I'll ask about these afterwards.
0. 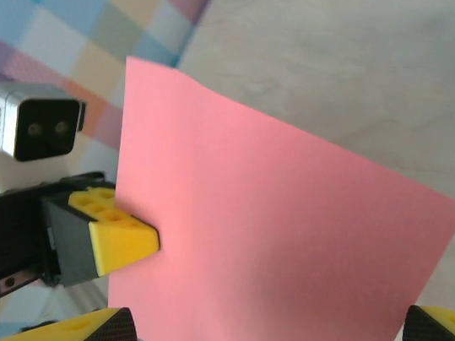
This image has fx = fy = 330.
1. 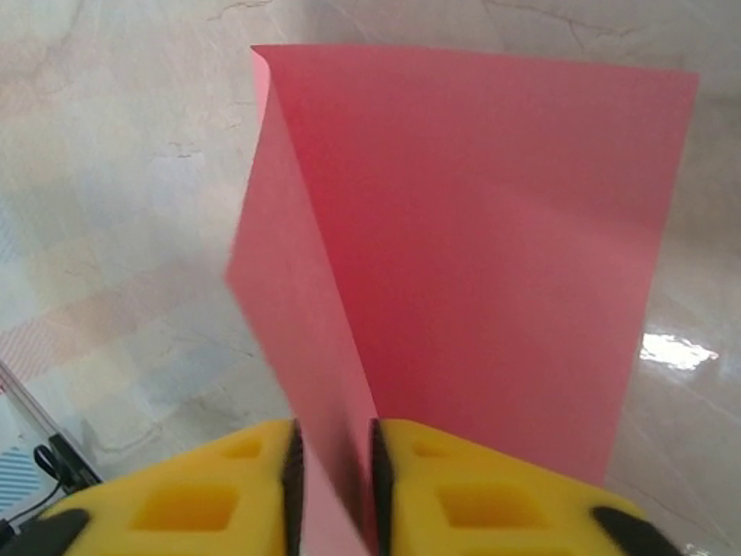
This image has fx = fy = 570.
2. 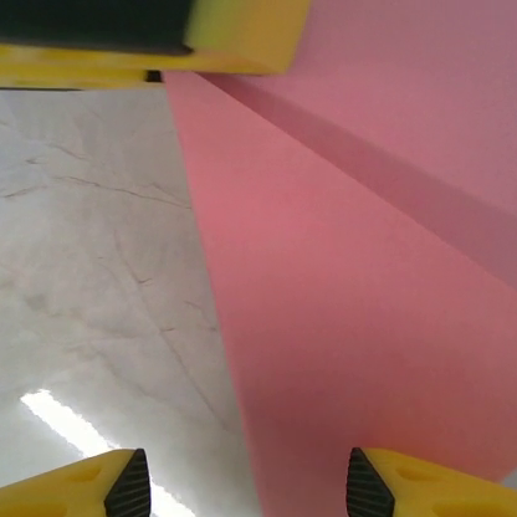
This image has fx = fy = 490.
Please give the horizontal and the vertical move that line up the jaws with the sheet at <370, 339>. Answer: 3.1 cm to the right; 0.8 cm up
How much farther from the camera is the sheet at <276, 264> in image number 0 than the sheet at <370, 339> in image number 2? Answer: 2.3 cm
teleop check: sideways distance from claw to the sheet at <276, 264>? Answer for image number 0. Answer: 0.4 cm to the right
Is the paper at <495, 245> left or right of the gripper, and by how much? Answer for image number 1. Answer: 3.5 cm to the right
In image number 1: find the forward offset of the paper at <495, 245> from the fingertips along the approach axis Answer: about 4.3 cm
